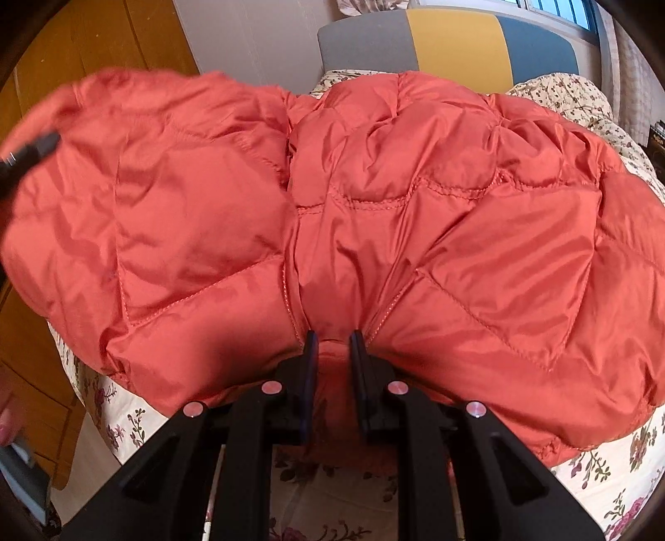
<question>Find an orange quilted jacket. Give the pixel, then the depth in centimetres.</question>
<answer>(x=457, y=208), 10.6 centimetres</answer>
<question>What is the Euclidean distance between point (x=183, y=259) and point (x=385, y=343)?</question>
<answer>10.0 centimetres.</answer>
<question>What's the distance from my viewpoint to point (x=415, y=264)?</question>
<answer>10.3 centimetres.</answer>
